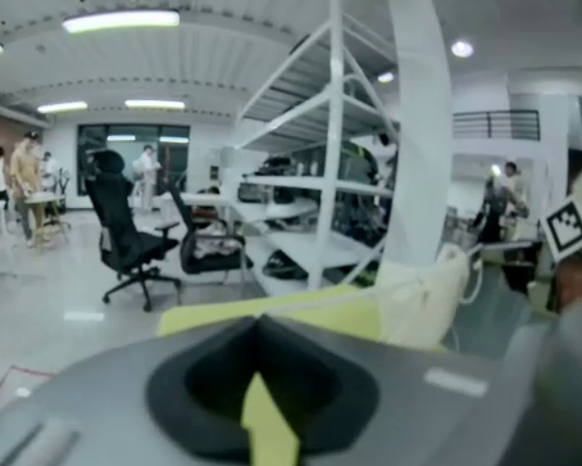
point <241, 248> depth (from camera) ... 122.9 centimeters
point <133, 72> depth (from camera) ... 199.3 centimeters
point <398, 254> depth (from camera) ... 103.4 centimeters
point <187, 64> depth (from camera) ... 218.3 centimeters
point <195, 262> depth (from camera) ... 116.0 centimeters
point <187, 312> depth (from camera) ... 42.3 centimeters
